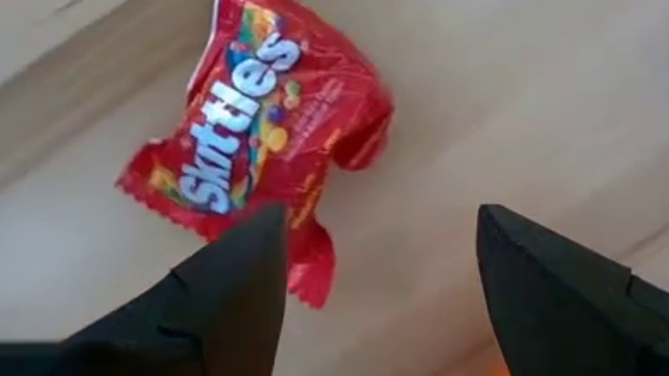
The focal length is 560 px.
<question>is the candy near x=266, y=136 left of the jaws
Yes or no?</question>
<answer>Yes.</answer>
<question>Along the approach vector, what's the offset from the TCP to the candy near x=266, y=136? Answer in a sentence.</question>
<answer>Depth-wise, along the approach, the candy near x=266, y=136 lies in front of the fingers by 3.2 cm.</answer>
